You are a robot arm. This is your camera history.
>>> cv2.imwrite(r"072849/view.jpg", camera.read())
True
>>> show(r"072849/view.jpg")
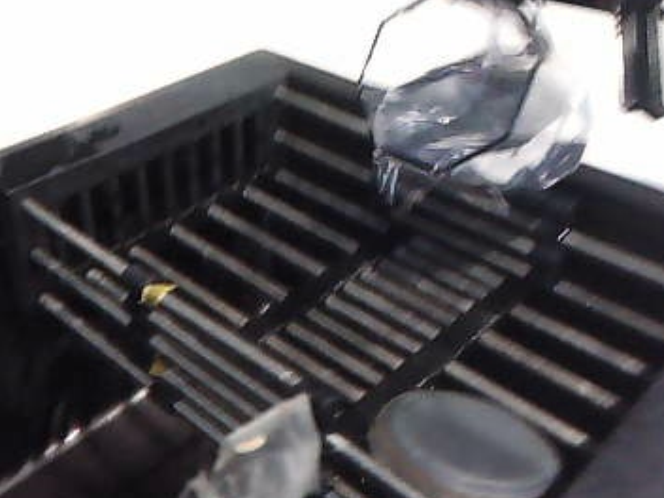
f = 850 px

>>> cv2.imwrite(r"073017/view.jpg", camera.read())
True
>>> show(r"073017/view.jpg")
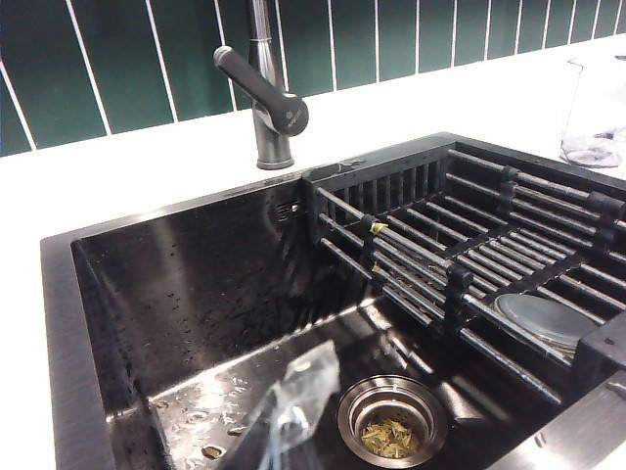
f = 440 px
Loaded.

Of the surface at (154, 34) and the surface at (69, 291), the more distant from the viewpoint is the surface at (154, 34).
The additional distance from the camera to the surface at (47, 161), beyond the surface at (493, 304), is one hundred thirty-six millimetres.
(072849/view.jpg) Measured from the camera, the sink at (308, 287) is four hundred ninety-one millimetres away.
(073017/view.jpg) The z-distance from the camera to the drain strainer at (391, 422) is four hundred fifty-seven millimetres.
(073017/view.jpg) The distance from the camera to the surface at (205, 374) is five hundred sixteen millimetres.
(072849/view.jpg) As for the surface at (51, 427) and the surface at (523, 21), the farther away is the surface at (51, 427).
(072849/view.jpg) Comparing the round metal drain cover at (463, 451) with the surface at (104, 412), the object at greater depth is the surface at (104, 412).
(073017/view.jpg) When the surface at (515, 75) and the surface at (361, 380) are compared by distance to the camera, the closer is the surface at (361, 380).
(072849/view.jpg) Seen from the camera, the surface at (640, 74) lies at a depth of three hundred thirty-four millimetres.
